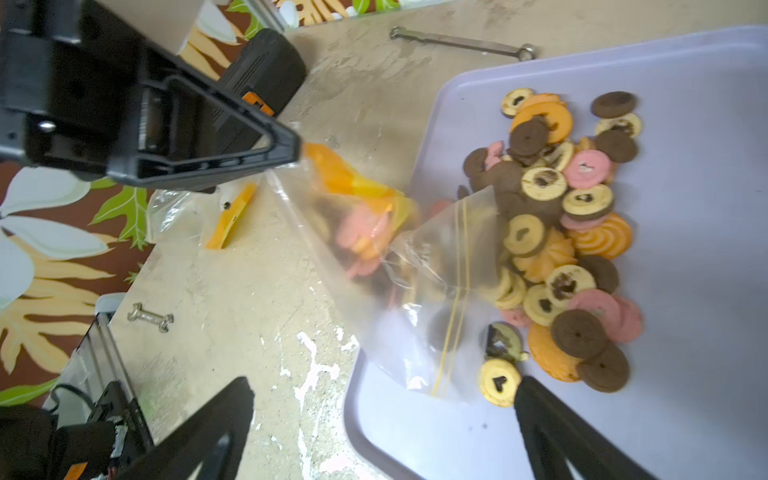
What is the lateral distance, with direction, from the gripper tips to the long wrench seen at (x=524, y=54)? Roughly 15.0 centimeters to the right.
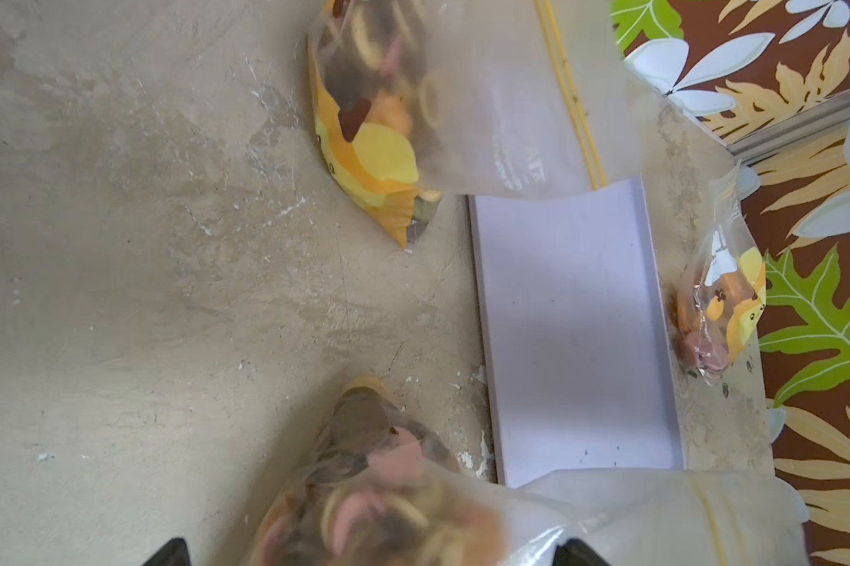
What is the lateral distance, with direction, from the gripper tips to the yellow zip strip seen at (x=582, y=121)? Roughly 7.4 centimeters to the right.
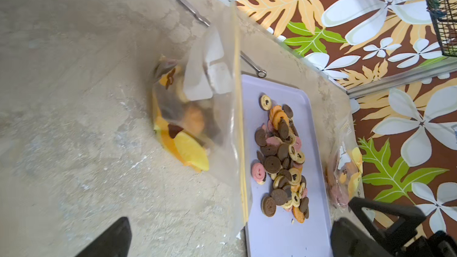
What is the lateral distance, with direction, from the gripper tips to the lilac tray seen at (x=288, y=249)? Roughly 10.4 centimeters to the right.
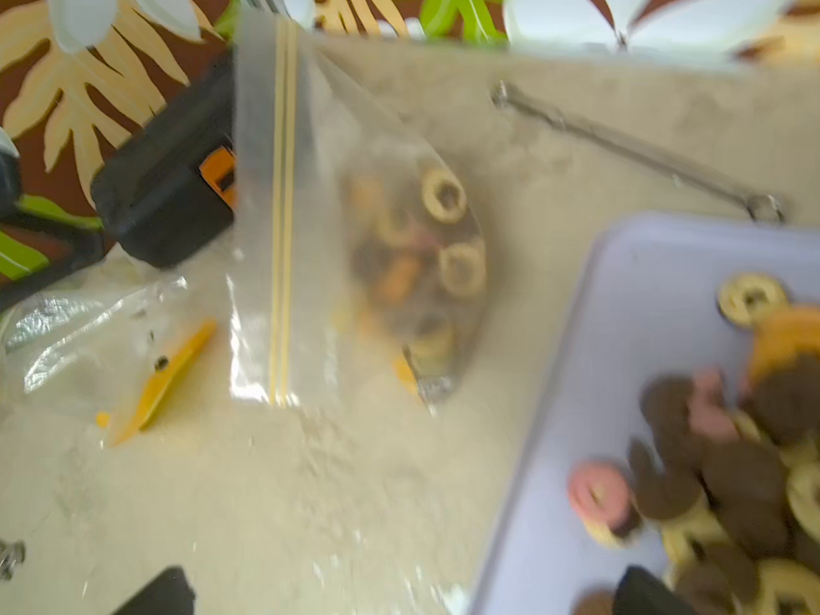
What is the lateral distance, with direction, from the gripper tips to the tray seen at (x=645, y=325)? Roughly 14.6 centimeters to the right.
